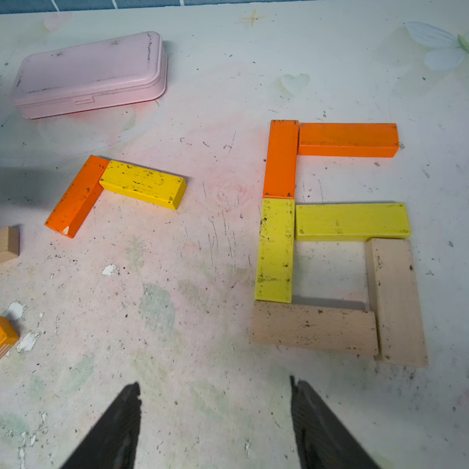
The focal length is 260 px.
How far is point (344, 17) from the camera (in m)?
0.345
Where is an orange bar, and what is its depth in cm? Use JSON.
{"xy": [370, 140], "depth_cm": 25.3}
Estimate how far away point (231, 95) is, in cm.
32.2
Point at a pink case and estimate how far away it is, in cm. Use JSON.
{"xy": [112, 72], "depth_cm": 32.2}
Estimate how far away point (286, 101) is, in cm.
30.5
